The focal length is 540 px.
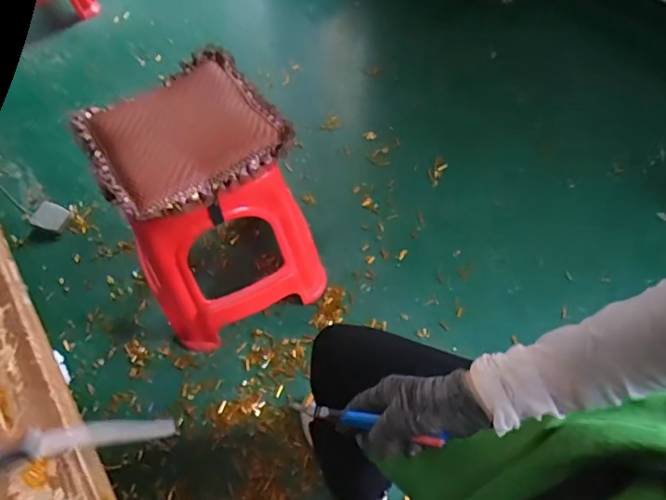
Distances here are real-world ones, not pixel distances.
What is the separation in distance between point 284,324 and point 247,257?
0.216m

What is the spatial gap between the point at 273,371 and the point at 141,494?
1.162ft

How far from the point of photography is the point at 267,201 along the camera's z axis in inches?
40.15

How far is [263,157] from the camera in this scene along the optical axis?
92.7 cm

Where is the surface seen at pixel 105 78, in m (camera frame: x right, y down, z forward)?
(-0.774, -0.583, 1.824)

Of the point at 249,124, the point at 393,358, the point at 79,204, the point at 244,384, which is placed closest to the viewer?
the point at 393,358

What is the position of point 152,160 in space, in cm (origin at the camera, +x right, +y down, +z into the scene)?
(-31.6, -15.7, 94.1)

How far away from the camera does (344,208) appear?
1.412 m

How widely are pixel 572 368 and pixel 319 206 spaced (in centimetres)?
103.6

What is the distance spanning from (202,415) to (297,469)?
23.5 centimetres

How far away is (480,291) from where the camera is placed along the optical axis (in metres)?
1.298

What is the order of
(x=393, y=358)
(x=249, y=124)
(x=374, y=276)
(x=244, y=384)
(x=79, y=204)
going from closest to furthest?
(x=393, y=358) → (x=249, y=124) → (x=244, y=384) → (x=374, y=276) → (x=79, y=204)

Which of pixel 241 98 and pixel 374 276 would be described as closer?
pixel 241 98

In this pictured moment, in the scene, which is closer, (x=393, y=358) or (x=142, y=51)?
(x=393, y=358)

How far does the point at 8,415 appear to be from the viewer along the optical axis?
448 millimetres

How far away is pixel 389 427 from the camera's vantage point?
0.468 m

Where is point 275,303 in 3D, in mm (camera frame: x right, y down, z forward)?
(-132, 123, 1233)

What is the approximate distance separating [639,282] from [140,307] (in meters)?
1.193

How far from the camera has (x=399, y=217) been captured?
1.422 metres

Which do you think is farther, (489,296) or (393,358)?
(489,296)

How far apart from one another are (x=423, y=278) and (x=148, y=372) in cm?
68.2

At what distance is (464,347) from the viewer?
1.248 m

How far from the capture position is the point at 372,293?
4.264 ft
